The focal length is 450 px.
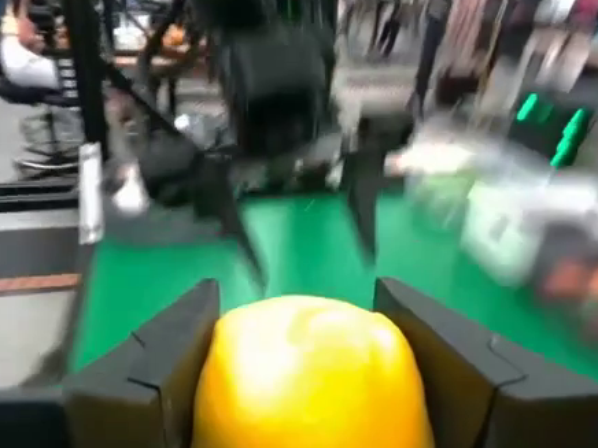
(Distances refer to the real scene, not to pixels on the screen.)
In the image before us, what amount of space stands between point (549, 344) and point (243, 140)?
45.3 cm

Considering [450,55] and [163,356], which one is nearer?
[163,356]

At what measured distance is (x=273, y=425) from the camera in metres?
0.068

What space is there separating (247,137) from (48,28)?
183.2cm

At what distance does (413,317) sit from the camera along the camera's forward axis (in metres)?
0.088

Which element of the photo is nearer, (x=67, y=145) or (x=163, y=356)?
(x=163, y=356)

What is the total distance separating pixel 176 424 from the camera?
0.061 metres

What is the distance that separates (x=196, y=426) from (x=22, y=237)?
2.315 metres

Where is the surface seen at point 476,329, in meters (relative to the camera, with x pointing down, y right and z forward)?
(0.018, 0.030, 0.079)

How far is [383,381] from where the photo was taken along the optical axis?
7.5cm

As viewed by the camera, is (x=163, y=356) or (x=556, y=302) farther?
(x=556, y=302)

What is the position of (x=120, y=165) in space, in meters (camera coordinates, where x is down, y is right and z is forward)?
(-0.090, -0.273, 0.656)

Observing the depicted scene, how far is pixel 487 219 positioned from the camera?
0.641 meters

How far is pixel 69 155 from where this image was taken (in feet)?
8.139

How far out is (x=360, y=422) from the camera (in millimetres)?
70

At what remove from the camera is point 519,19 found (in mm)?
3878

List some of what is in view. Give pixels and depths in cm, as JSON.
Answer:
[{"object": "yellow lemon", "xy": [310, 382], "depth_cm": 7.2}]
